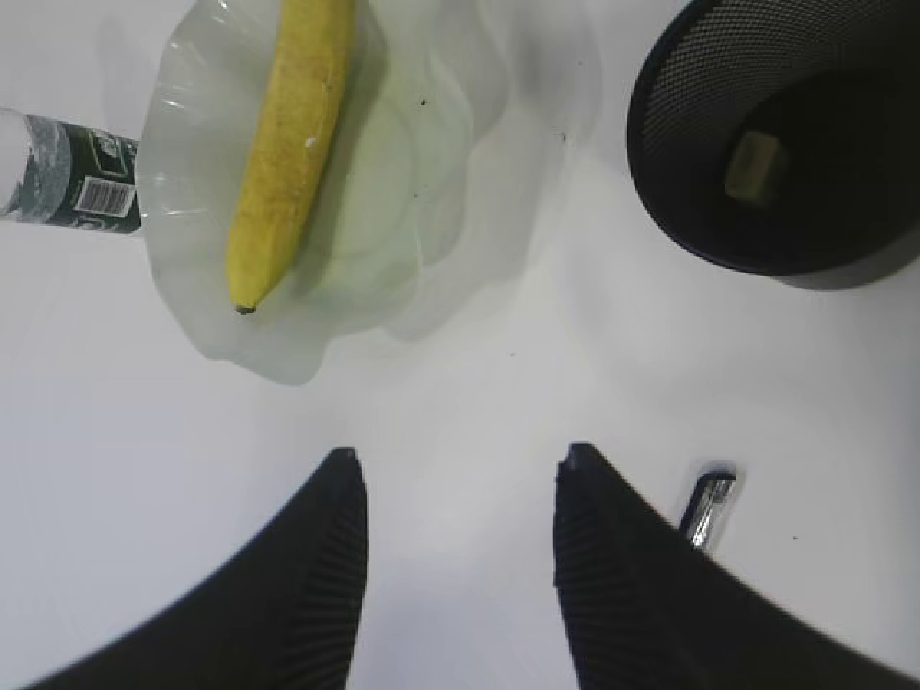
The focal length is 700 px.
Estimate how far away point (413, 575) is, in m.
0.363
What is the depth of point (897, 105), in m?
0.244
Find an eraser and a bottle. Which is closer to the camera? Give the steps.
Eraser: at (752, 161), depth ≈ 24.5 cm
Bottle: at (65, 187), depth ≈ 39.8 cm
Compare the depths: 24.5 < 39.8
Closer to the camera: eraser
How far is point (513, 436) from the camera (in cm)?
33.2
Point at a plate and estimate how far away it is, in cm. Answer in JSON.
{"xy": [417, 216], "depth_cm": 36.4}
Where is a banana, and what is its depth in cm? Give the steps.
Location: (288, 144)
Edge pixels: (253, 147), (326, 163)
Size in the image = √((326 − 253)² + (163 − 147)²) = 75 px
Physical size ≈ 3.8 cm
Depth = focal length × physical size / size in the image = 700 × 3.8 / 75 = 35.5 cm
